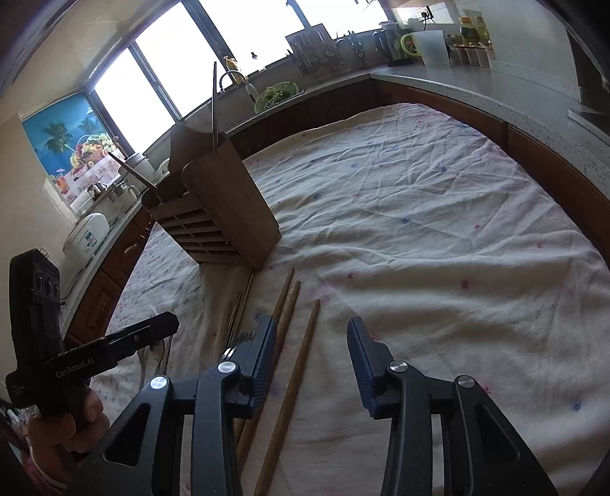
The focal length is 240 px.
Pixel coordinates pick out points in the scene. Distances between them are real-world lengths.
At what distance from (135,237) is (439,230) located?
4.573ft

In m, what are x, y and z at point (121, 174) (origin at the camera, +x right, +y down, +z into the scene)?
(-1.477, -0.684, 1.300)

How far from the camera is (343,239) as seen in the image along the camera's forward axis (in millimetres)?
234

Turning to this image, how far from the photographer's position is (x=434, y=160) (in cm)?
25.6

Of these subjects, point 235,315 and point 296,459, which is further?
point 235,315

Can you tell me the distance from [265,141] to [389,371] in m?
1.287

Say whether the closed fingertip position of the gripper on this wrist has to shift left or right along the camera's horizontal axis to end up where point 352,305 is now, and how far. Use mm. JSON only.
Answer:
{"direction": "right", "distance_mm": 33}

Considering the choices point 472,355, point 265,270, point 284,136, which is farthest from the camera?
point 284,136

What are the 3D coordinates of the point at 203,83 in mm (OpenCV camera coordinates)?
(-886, -1484, 1379)

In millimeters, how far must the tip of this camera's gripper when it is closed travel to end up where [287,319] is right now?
73

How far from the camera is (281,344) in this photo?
186 millimetres

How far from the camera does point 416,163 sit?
0.268 meters

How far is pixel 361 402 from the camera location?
0.130m

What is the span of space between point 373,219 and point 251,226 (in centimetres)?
13.0

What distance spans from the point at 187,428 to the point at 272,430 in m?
0.097

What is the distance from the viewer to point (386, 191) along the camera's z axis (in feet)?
0.837

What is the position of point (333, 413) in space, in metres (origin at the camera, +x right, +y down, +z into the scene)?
(0.015, 0.100, 0.132)

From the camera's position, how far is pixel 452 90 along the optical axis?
12.69 inches

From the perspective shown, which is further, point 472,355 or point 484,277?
point 484,277

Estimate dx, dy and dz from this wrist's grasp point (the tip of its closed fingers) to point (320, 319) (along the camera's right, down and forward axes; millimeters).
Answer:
(8, 10, 57)

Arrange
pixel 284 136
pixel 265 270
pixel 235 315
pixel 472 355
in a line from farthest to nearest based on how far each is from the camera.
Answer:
pixel 284 136
pixel 265 270
pixel 235 315
pixel 472 355

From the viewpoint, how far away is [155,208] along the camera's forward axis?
0.248 meters

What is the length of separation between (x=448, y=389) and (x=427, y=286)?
0.343ft

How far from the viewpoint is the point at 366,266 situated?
0.199m

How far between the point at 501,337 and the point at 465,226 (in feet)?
0.350

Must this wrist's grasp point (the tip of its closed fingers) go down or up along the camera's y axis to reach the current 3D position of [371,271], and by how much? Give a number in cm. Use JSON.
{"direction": "up", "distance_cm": 2.9}

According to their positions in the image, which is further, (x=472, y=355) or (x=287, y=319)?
(x=287, y=319)
